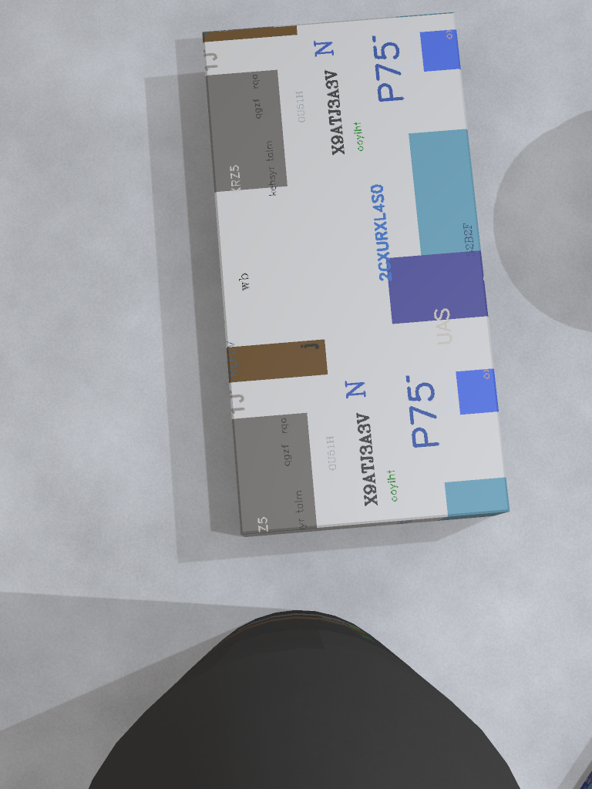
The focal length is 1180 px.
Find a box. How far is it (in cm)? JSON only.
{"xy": [351, 276], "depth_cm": 43.2}
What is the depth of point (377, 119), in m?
0.441
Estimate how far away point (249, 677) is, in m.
0.214
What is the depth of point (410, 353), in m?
0.428
